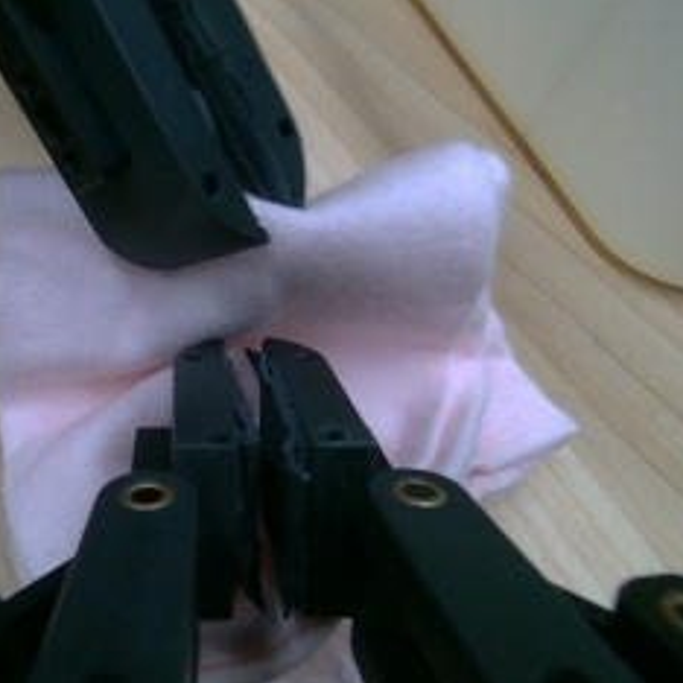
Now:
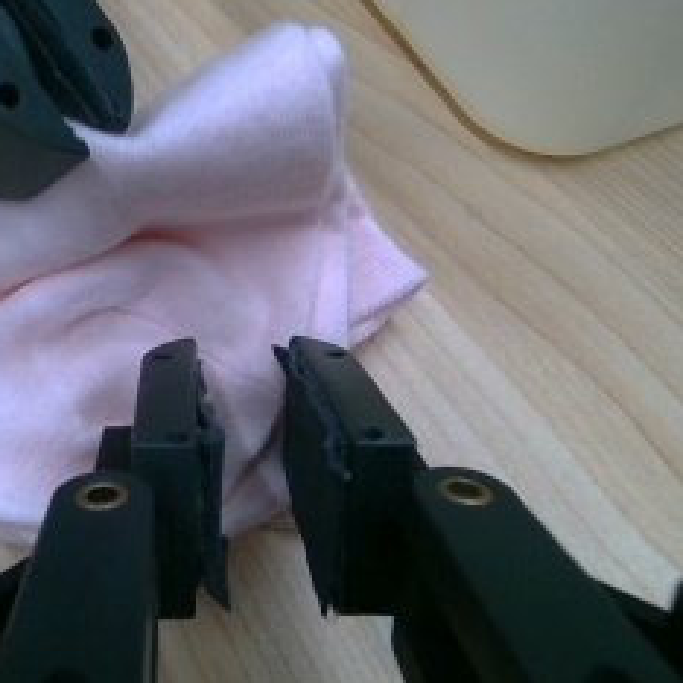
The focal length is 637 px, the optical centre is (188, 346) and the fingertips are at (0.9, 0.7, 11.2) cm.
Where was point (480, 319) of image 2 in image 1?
[612, 468]
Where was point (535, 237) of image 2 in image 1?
[667, 378]
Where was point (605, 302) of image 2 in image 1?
out of view
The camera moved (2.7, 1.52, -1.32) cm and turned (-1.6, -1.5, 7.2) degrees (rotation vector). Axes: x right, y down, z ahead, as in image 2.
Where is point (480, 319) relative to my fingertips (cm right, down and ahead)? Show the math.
Match in image 1: (612, 468)
Lens distortion: small
With the camera's turn undone = (612, 468) rotated by (1.6, 1.5, -7.2) degrees = (646, 396)
Shift in x = 646 - 480 = 166 px
Pixels from centre = 646 - 188 = 458 px
Depth = (focal length * move right - pixels from centre * move ahead) / shift = (637 * 2.7 - 458 * (-1.32)) / 166 = (1719.9 - (-604.56)) / 166 = 2324.46 / 166 = 14.0 cm
Right of the camera = (x - centre x) * depth / focal length = (480 - 188) * 14.0 / 637 = 6.4 cm
Down from the camera = (y - centre y) * depth / focal length = (319 - 346) * 14.0 / 637 = -0.6 cm
From the fingertips = (right, down, depth) - fingertips = (6.4, -0.6, 14.0) - (0.9, 0.7, 11.2) = (5.5, -1.3, 2.8) cm
Between the fingers? no
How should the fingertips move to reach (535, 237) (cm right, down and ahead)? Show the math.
Match in image 1: (667, 378)
Lens distortion: small
With the camera's turn undone = (667, 378) rotated by (1.6, 1.5, -7.2) degrees = (693, 298)
Shift in x = 693 - 535 = 158 px
Pixels from centre = 693 - 188 = 505 px
Depth = (focal length * move right - pixels from centre * move ahead) / shift = (637 * 2.7 - 505 * (-1.32)) / 158 = (1719.9 - (-666.6)) / 158 = 2386.5 / 158 = 15.1 cm
Right of the camera = (x - centre x) * depth / focal length = (535 - 188) * 15.1 / 637 = 8.2 cm
Down from the camera = (y - centre y) * depth / focal length = (237 - 346) * 15.1 / 637 = -2.6 cm
From the fingertips = (right, down, depth) - fingertips = (8.2, -2.6, 15.1) - (0.9, 0.7, 11.2) = (7.3, -3.3, 3.9) cm
Between the fingers? no
